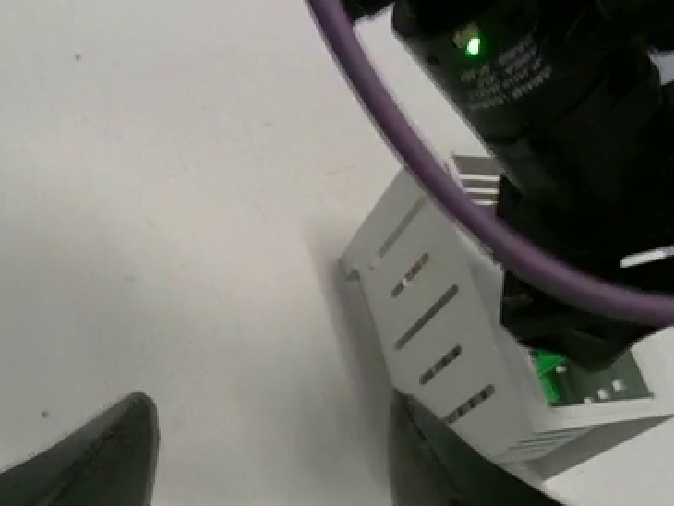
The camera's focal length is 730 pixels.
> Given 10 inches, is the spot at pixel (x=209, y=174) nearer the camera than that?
no
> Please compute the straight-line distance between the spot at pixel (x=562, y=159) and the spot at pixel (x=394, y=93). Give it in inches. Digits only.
17.2
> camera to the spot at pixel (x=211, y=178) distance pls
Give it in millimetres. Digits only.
542
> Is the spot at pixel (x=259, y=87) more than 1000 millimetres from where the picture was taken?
no
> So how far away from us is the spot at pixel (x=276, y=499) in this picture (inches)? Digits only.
16.6
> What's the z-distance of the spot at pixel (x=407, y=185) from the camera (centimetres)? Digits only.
46.0
